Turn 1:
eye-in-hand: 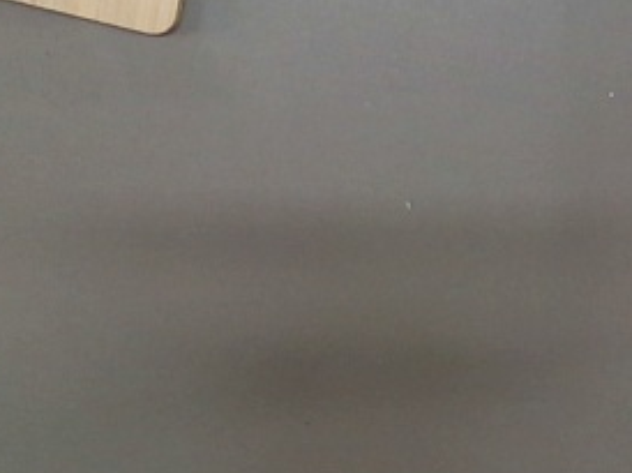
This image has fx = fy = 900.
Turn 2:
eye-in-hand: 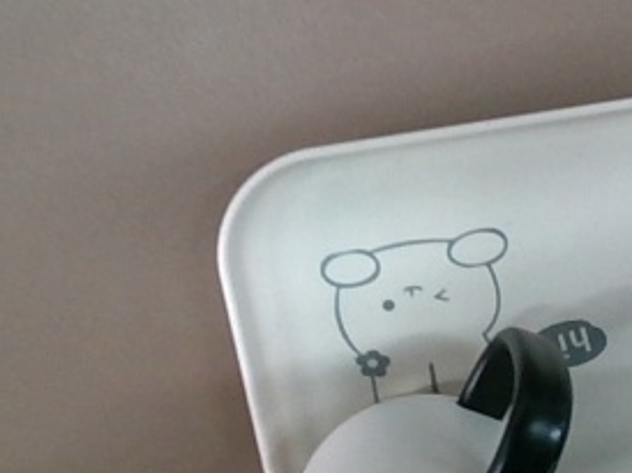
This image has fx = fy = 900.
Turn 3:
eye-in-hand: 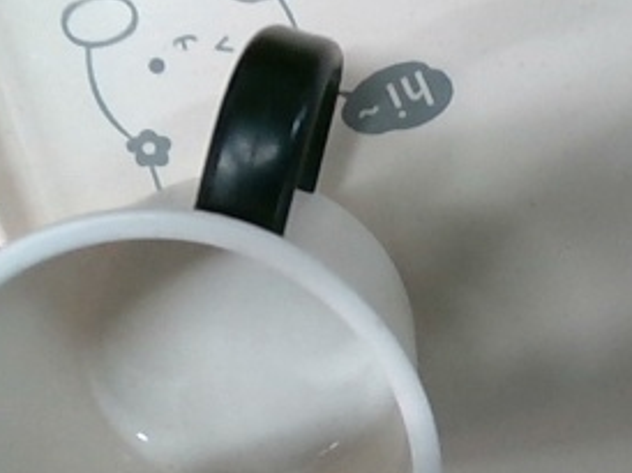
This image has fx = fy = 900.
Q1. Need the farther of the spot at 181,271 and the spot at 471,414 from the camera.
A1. The spot at 471,414

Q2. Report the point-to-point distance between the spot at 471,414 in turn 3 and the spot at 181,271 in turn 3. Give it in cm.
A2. 8.8 cm

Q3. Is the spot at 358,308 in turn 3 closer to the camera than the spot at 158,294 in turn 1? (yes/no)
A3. Yes

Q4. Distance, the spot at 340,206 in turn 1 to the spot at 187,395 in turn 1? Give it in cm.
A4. 16.6 cm

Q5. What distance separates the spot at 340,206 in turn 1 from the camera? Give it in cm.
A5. 57.6 cm

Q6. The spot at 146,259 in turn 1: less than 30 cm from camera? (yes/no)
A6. No

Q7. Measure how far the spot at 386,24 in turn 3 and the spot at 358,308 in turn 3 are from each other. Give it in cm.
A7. 9.8 cm

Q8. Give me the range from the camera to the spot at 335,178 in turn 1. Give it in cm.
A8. 57.3 cm

